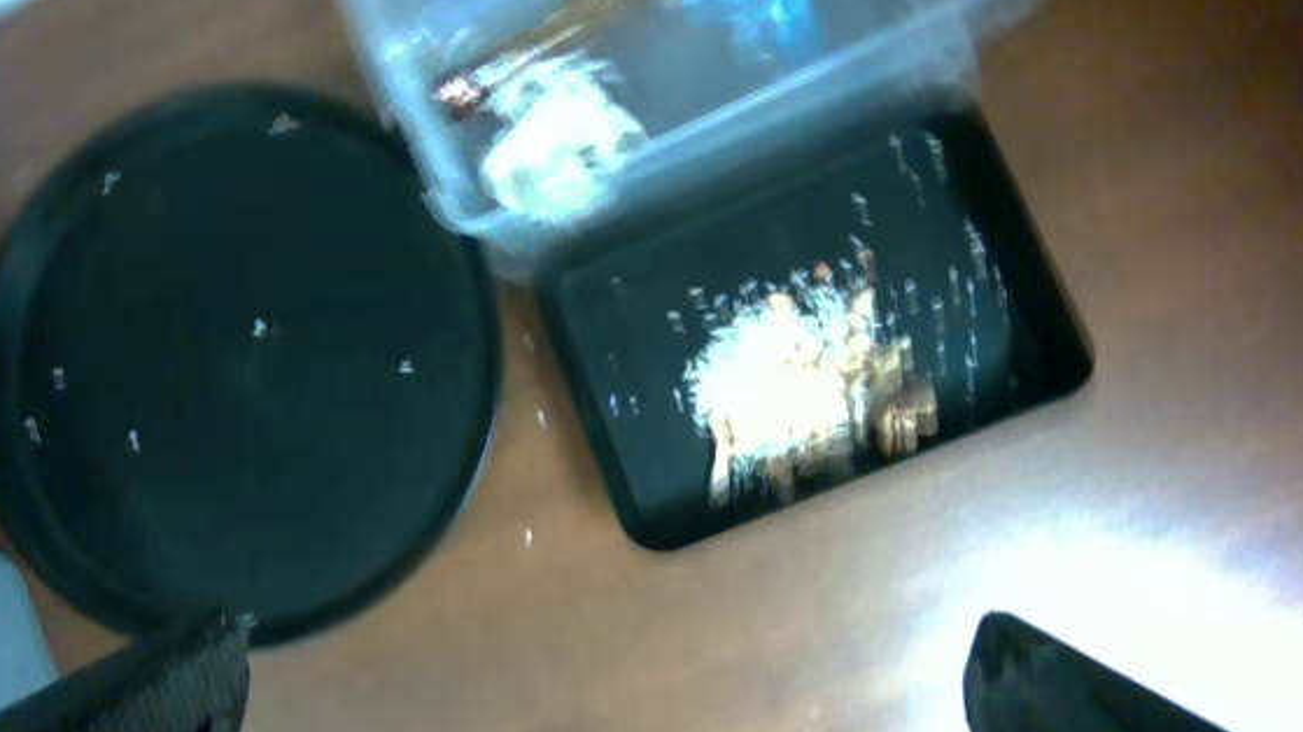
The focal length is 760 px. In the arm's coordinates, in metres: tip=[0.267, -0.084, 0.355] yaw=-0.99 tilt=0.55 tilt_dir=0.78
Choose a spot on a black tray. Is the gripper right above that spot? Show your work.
Black tray: pixel (744, 231)
Spot straight below the gripper: (675, 496)
Offset right in the picture ≈ 0.043 m
Offset up in the picture ≈ 0.160 m
Picture right, in the arm's axes = (cos(yaw), sin(yaw)) = (cos(-0.99), sin(-0.99)) = (0.549, -0.836)
Picture up, in the arm's axes = (-sin(yaw), cos(yaw)) = (0.836, 0.549)
Move = offset right × picture right + offset up × picture up = 0.043 × (0.549, -0.836) + 0.160 × (0.836, 0.549) = (0.157, 0.052) m
Target = tip + move = (0.267, -0.084) + (0.157, 0.052) = (0.424, -0.032) m
Distance to move = √(0.157² + 0.052²) = 0.165 m
Lined up (within 0.02 m)? 0.165 ≥ 0.02, so no
